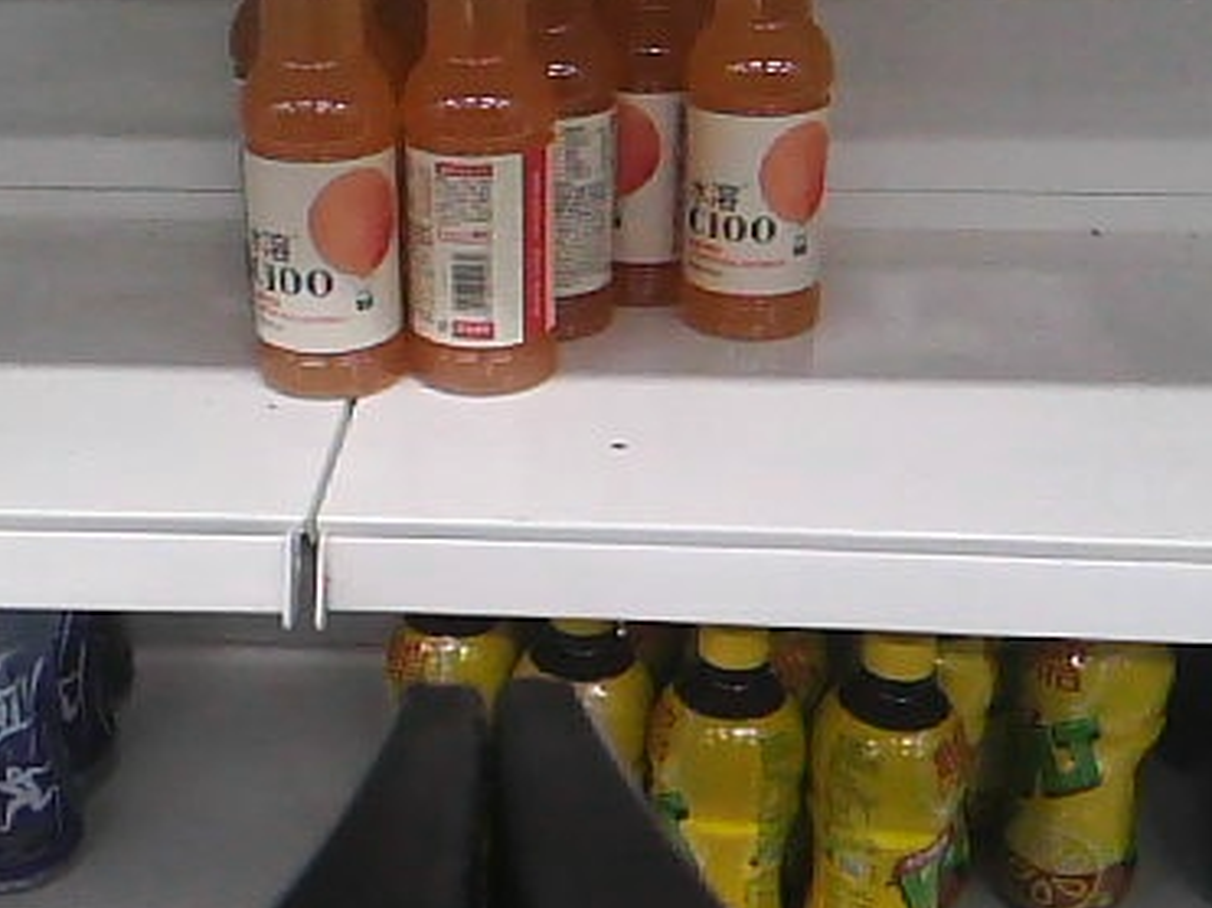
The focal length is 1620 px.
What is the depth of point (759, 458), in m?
0.622
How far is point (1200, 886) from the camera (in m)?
0.819
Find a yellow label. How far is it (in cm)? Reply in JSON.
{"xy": [890, 788], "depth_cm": 67.7}
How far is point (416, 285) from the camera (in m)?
0.668
